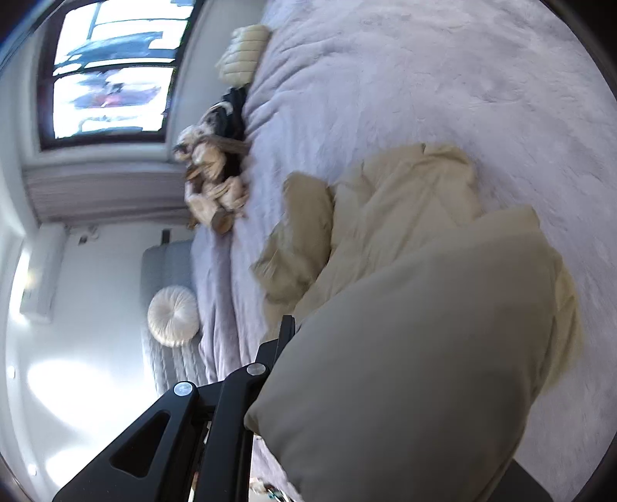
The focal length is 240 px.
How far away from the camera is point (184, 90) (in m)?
1.099

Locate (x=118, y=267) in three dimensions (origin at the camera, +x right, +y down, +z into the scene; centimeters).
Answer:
(-148.3, 3.8, 149.1)

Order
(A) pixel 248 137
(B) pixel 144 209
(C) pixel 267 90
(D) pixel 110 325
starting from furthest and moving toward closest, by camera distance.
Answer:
(B) pixel 144 209 > (D) pixel 110 325 > (A) pixel 248 137 > (C) pixel 267 90

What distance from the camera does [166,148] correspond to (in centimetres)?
146.1

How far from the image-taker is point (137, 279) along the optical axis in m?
1.542

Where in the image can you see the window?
[108, 73]

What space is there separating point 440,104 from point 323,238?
0.209 m

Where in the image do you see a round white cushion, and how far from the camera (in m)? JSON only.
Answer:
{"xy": [173, 315], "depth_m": 1.245}

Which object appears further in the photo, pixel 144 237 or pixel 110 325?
pixel 144 237

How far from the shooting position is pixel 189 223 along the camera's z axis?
2003mm

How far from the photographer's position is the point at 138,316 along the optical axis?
4.660ft

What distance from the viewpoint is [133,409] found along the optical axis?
1.076m

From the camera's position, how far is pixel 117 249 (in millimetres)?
1546

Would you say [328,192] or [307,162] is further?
[307,162]

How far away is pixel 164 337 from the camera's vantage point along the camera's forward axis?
1.203m

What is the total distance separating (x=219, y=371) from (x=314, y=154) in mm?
1010

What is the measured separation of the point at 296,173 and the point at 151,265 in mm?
1649

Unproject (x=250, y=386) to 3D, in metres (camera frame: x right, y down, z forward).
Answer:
(-0.018, 0.042, 0.073)

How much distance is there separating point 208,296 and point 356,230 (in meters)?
1.051
